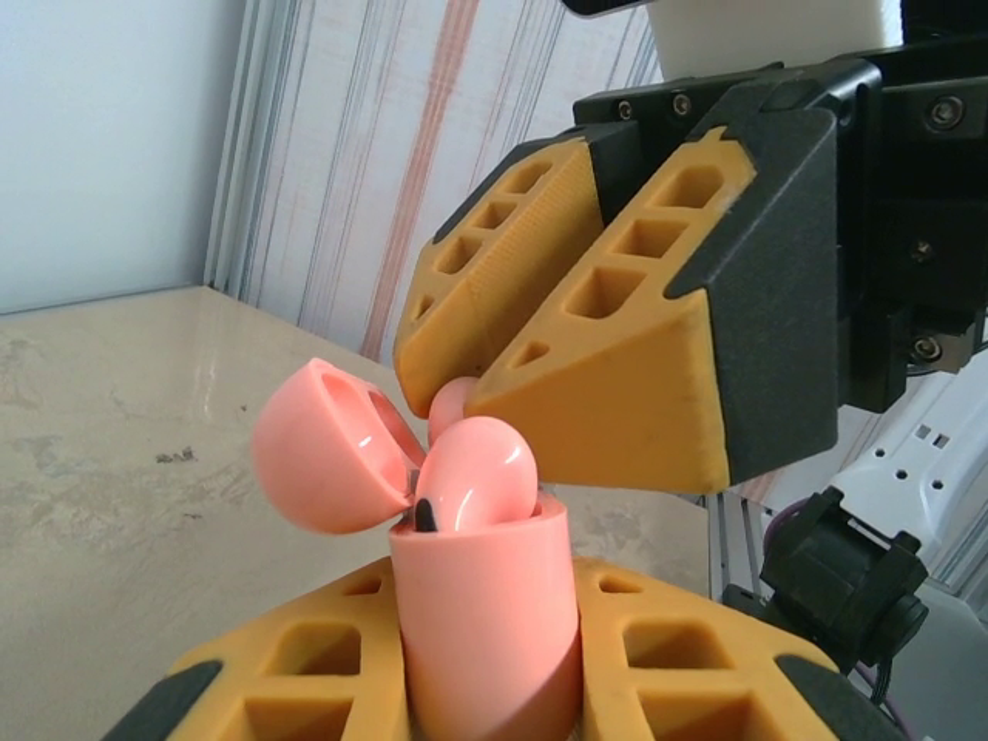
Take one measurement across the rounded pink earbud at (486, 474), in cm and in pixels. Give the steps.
Real span: about 1.4 cm
Edge pixels: (419, 474), (536, 474)
Span in pixels = 536 - 419 = 117 px
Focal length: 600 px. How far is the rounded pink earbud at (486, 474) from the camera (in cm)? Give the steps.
Distance from the camera = focal length * real span / span in pixels = 600 * 1.4 / 117 = 7.2 cm
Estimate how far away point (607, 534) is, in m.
0.561
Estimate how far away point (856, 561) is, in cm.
36.7
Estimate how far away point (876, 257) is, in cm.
11.3
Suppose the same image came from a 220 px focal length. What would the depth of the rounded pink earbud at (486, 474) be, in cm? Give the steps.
Distance from the camera = focal length * real span / span in pixels = 220 * 1.4 / 117 = 2.6 cm
